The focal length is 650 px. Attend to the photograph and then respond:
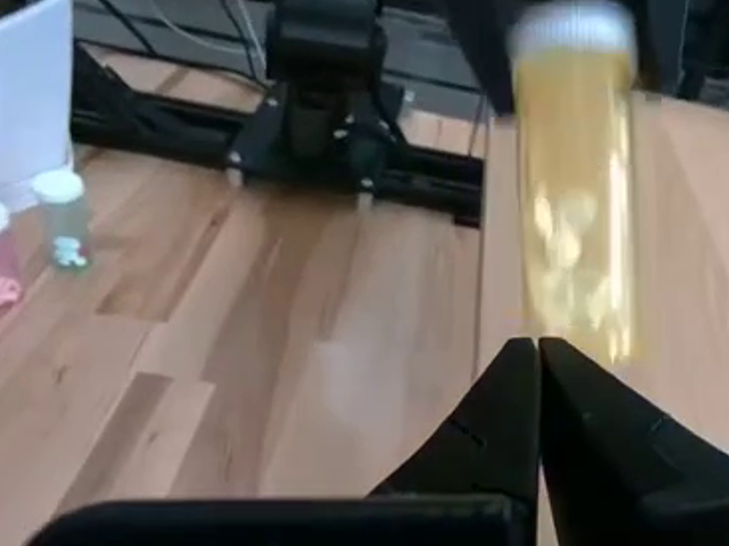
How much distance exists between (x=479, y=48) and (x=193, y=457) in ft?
0.920

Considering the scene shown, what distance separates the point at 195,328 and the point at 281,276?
0.070 m

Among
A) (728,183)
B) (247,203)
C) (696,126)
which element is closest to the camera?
(728,183)

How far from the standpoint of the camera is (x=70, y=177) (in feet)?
1.399

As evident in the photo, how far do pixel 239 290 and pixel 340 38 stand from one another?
195 mm

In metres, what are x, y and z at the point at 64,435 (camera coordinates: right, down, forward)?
(-0.147, 0.081, 0.358)

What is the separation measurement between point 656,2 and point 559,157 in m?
0.038

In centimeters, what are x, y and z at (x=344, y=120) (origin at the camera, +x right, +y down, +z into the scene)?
(-1.4, -12.8, 54.5)

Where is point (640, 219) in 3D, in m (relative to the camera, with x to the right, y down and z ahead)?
(0.138, -0.027, 0.303)

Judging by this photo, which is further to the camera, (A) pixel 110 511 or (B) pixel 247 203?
(B) pixel 247 203

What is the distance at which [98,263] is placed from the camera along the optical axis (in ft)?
1.504

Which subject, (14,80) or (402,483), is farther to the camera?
(14,80)

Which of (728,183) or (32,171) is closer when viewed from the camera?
(728,183)

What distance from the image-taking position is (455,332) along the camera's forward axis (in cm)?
43.7

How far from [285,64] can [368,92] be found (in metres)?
0.069

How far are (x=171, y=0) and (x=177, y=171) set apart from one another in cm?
41.3

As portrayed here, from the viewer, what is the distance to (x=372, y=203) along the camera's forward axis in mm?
544

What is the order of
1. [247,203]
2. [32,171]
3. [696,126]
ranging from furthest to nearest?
1. [247,203]
2. [32,171]
3. [696,126]

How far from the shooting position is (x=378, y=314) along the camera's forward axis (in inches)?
17.53

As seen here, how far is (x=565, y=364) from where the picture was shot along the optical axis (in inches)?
3.49

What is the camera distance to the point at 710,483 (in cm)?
5.5

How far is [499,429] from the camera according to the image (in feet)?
0.229

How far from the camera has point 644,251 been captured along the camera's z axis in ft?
0.924
